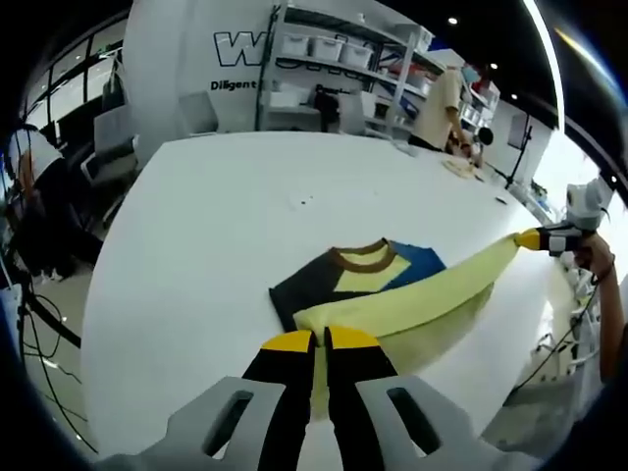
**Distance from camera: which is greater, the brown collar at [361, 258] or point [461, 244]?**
Point [461, 244]

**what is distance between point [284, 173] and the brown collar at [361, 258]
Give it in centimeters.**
34.1 centimeters

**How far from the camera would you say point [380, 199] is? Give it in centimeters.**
54.6 centimeters

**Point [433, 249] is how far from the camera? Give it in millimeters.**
430 millimeters

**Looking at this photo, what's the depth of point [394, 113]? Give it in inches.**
84.5 inches

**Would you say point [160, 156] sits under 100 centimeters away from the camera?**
Yep

